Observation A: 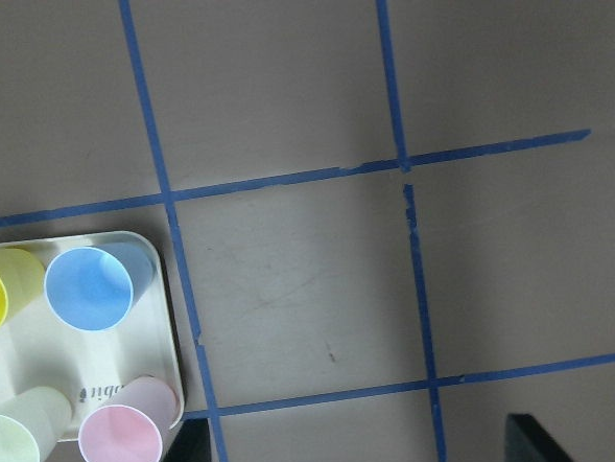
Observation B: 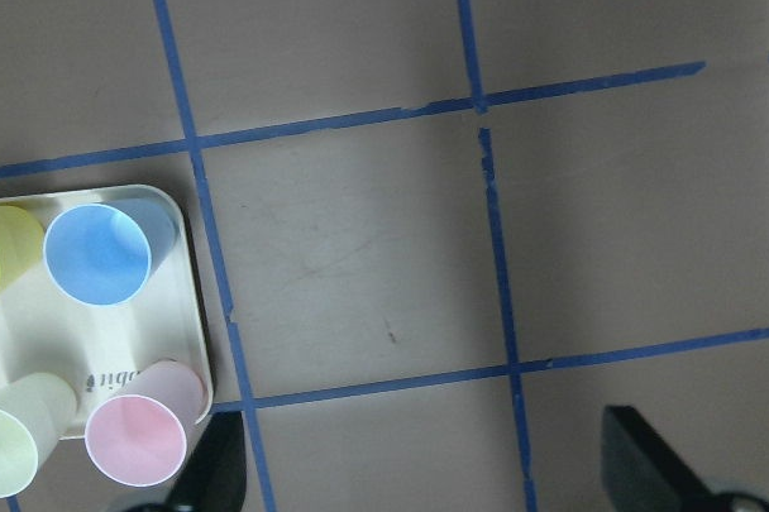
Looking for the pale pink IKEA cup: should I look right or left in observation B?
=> Left
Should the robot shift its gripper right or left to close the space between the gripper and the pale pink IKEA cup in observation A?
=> Left
